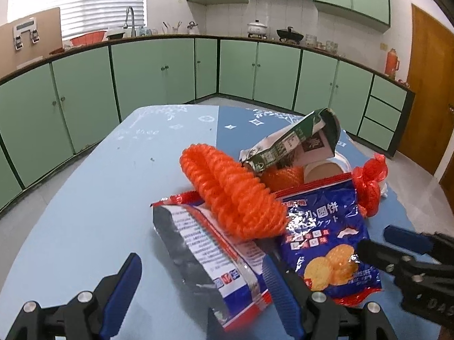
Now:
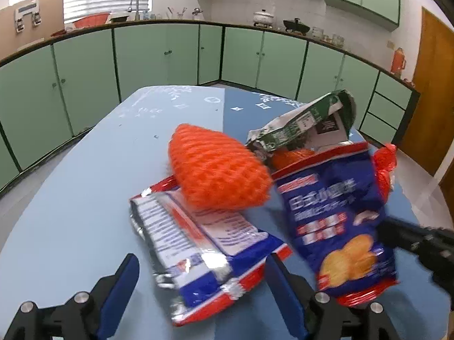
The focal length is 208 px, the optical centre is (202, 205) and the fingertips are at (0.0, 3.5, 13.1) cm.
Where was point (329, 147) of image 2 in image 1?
[316, 164]
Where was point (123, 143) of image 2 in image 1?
[122, 166]
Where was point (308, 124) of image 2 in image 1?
[293, 144]
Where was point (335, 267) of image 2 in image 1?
[318, 273]
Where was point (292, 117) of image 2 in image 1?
[278, 138]
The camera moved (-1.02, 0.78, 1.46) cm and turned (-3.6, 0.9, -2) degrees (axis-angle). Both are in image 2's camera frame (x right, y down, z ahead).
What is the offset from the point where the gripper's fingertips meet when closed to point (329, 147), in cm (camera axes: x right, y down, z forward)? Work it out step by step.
Match in image 1: (316, 164)
Lens distortion: too large to triangulate
Estimated depth ≈ 17.7 cm
Right of the camera ≈ 13.0 cm
Down from the camera ≈ -5.9 cm
Offset = (right, down, depth) − fingertips = (13.0, -5.9, 17.7) − (0.0, 3.5, 13.1) = (13.0, -9.4, 4.6) cm
Would the fingertips close on that exact spot? no
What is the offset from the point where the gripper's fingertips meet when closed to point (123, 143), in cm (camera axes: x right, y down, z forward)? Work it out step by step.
Match in image 1: (122, 166)
Lens distortion: small
With the camera's turn undone = (122, 166) rotated by (3.6, -0.9, 2) degrees = (119, 149)
Disparity in y = 149 − 143 = 6 px, too small to triangulate
Estimated depth ≈ 27.1 cm
Right of the camera ≈ -11.3 cm
Down from the camera ≈ -8.8 cm
Offset = (right, down, depth) − fingertips = (-11.3, -8.8, 27.1) − (0.0, 3.5, 13.1) = (-11.3, -12.3, 14.0) cm
Would the fingertips close on that exact spot? no
